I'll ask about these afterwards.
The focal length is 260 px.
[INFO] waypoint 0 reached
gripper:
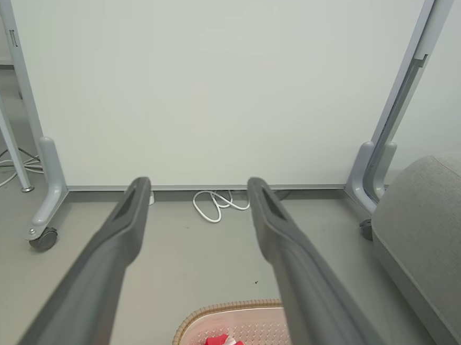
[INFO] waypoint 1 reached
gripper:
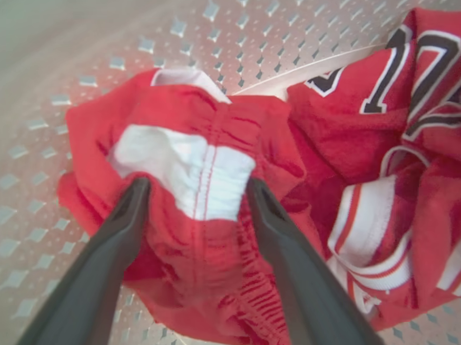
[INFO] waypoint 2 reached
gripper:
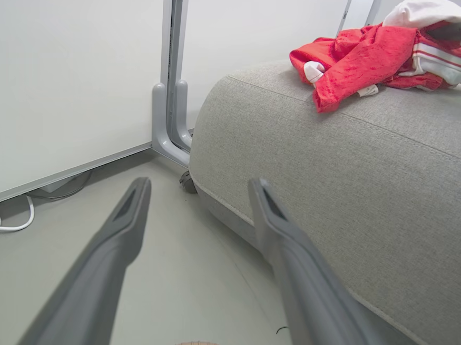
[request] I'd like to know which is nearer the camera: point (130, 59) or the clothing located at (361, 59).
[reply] the clothing located at (361, 59)
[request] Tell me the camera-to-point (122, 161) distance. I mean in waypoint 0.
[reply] 0.72 m
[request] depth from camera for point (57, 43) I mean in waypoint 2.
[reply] 0.41 m
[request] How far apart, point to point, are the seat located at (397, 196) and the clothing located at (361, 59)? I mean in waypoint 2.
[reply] 0.17 m
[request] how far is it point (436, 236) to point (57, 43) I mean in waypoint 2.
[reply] 0.60 m
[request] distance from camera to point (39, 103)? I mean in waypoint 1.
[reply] 0.09 m
